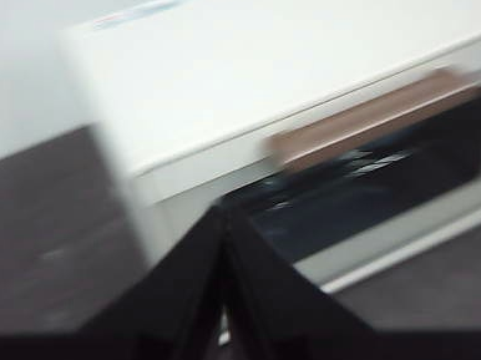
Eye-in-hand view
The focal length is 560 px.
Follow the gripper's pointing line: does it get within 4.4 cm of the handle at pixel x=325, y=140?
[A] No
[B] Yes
A

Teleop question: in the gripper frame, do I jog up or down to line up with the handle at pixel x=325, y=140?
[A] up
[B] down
B

